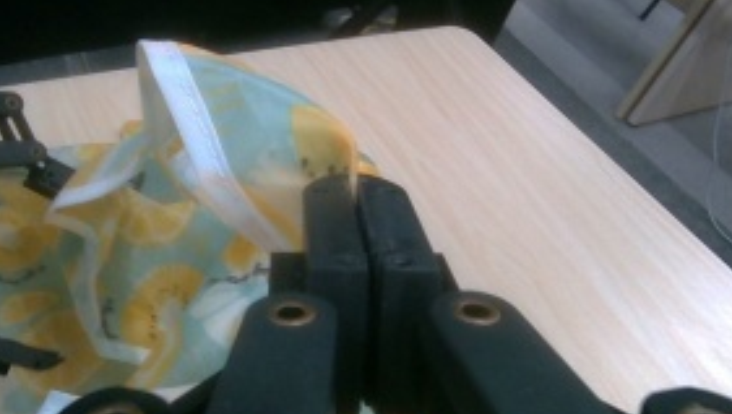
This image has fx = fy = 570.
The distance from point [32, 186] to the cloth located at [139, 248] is 2.3 in.
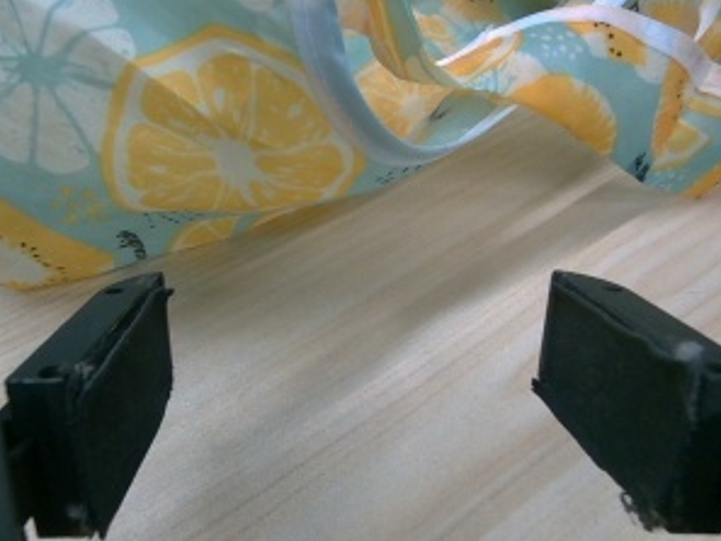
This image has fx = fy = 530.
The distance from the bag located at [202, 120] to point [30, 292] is 3.3 in.
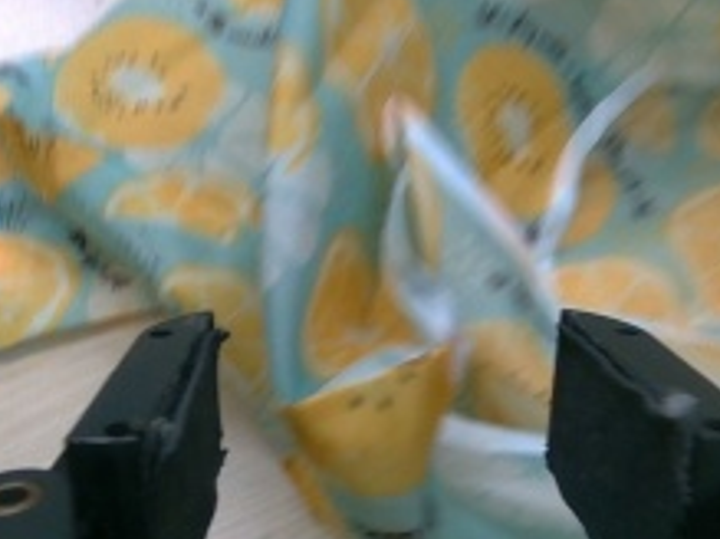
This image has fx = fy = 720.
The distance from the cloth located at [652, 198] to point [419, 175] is 3.9 in.
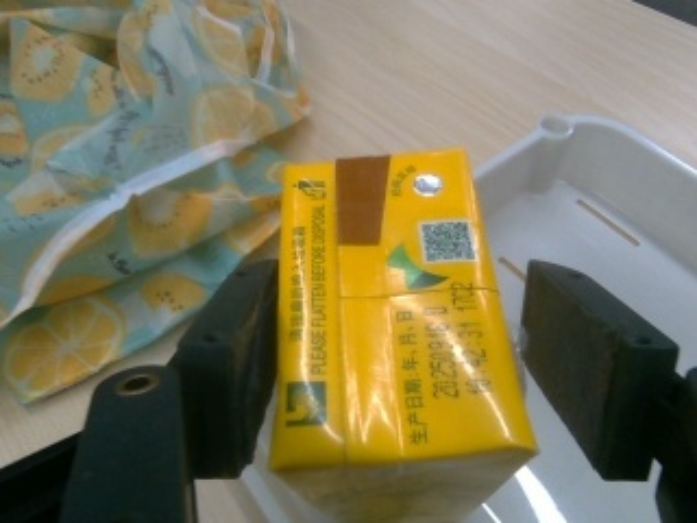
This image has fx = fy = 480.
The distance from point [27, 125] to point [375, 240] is 9.1 in.
